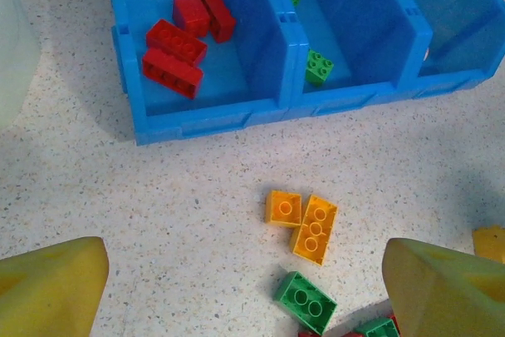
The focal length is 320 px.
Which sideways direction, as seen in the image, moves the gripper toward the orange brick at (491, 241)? right
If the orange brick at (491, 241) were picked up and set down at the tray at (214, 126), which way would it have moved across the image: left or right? left
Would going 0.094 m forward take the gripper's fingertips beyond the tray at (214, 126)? no
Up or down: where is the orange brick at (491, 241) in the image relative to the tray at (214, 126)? down
